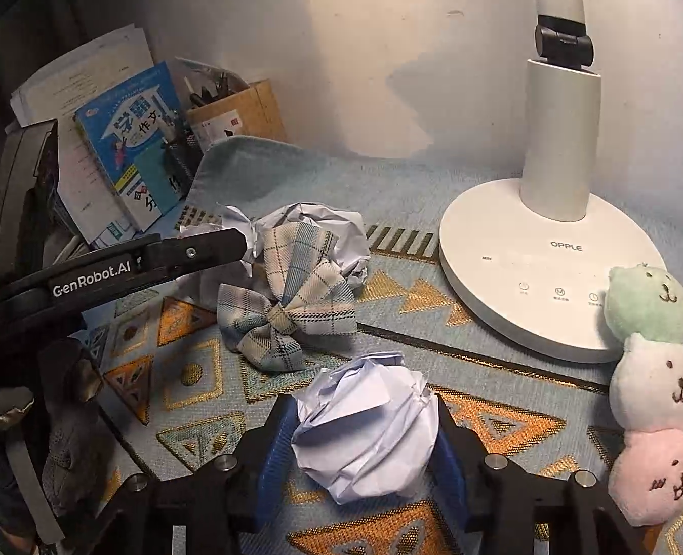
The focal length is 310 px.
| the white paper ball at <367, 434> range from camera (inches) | 3.6 |
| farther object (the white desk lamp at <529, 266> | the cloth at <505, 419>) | white desk lamp |
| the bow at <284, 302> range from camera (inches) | 5.8 |
